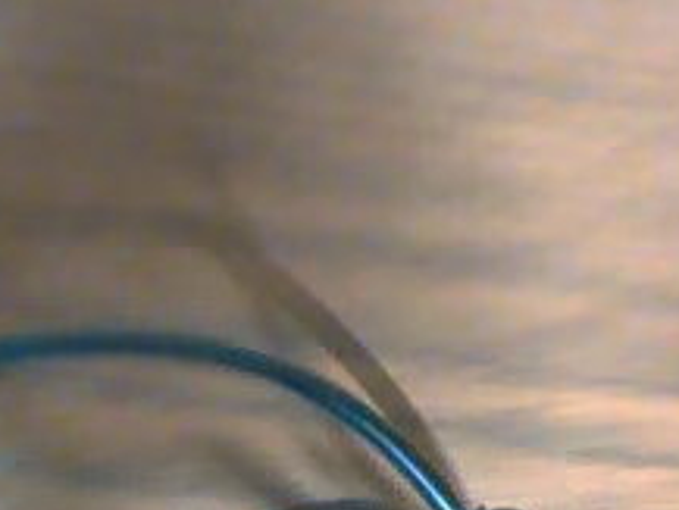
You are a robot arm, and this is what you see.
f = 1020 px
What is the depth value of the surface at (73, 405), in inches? roughly 6.5 in
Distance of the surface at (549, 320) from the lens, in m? roughly 0.197 m
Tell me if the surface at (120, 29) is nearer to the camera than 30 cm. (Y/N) Y
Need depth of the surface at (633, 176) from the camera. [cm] roughly 20.8 cm
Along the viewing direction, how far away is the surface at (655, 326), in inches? roughly 8.1 in
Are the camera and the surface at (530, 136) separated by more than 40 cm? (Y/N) N
